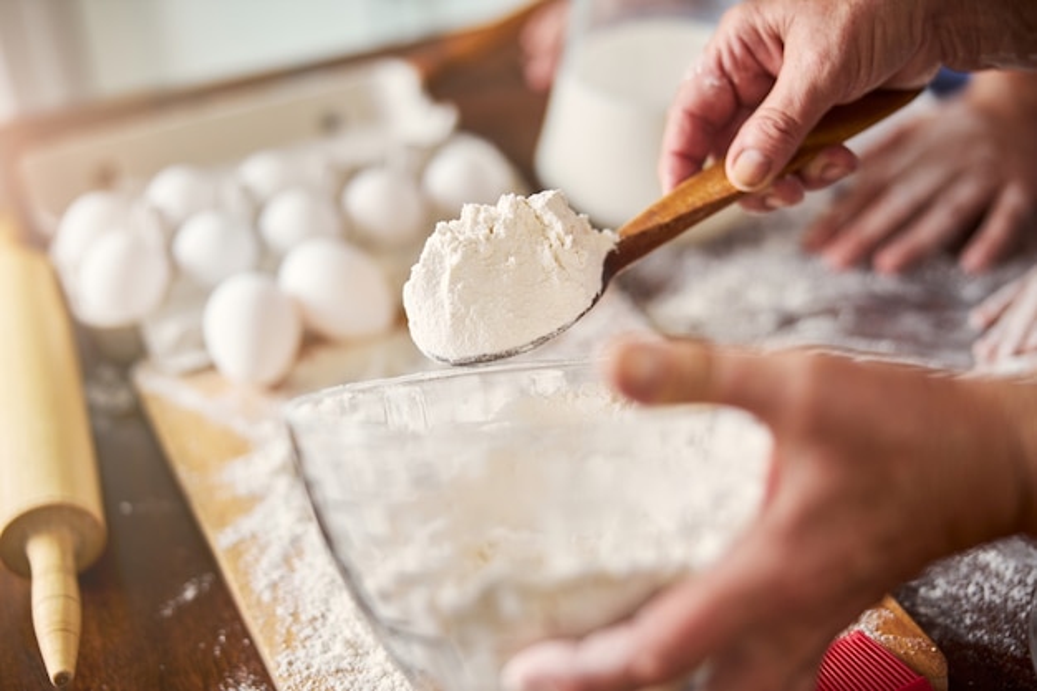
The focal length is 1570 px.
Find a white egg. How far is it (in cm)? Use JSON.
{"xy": [252, 330], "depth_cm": 72.2}
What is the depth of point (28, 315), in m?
0.738
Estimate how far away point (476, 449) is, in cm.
47.9
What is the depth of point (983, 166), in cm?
84.5
